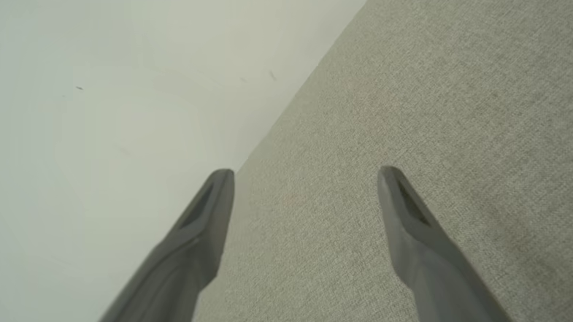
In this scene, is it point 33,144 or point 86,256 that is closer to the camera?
point 33,144

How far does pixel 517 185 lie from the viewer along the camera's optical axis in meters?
0.145

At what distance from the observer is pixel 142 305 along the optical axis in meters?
0.071

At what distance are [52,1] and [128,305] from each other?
61.6 centimetres

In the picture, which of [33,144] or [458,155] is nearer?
[458,155]

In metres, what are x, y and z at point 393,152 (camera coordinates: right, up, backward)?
(0.067, 0.006, -0.219)

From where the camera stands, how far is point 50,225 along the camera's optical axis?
2.537 ft

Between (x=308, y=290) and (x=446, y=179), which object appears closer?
(x=446, y=179)

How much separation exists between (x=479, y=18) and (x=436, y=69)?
0.037 m

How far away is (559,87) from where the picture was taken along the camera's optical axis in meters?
0.146

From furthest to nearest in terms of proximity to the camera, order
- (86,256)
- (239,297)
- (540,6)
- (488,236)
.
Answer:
(86,256) → (239,297) → (540,6) → (488,236)

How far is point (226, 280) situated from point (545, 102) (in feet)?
0.968

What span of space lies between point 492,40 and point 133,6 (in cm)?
51.7

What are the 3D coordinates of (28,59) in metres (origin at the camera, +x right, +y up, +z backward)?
(-0.397, 0.157, -0.584)

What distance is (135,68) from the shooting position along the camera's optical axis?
1.962 feet

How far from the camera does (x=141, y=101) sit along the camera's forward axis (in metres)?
0.631

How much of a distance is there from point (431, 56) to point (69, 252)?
2.829ft

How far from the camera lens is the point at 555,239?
0.126 m

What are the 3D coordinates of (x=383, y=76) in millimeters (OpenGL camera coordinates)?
(74, 65, -268)

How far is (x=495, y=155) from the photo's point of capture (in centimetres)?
15.9

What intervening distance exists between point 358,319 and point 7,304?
1042mm

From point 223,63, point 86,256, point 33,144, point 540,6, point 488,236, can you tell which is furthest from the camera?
point 86,256

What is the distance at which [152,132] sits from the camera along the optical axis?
0.663 metres
